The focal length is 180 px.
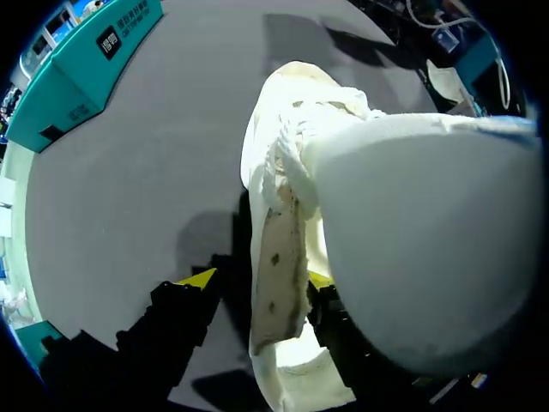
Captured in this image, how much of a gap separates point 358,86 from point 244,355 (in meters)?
0.357

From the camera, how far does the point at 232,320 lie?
142 mm

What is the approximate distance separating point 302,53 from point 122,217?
12.28 inches

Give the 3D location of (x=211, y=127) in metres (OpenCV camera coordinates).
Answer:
(-0.057, -0.078, 0.165)

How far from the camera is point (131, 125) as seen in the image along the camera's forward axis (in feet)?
0.518

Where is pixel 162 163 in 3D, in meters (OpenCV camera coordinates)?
(-0.105, -0.042, 0.156)

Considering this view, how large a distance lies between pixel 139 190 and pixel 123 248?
6.3 centimetres

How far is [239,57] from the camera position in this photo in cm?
18.2

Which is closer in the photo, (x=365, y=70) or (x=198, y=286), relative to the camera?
(x=198, y=286)

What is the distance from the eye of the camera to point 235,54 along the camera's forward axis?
0.597 ft

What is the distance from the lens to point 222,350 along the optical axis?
13.6cm

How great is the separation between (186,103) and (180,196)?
108 mm

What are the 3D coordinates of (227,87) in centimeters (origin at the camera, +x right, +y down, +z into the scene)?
(-4.6, -13.4, 17.3)

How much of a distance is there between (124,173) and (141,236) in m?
0.073

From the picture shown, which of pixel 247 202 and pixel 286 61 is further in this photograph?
pixel 286 61

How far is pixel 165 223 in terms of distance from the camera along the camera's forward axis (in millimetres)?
149

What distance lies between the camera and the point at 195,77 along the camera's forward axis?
0.565ft

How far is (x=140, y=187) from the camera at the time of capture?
151 mm

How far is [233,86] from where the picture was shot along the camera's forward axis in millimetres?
174

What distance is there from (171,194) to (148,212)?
1.22 inches

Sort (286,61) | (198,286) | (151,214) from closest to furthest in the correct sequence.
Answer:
1. (198,286)
2. (151,214)
3. (286,61)

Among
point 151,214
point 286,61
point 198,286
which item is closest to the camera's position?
point 198,286
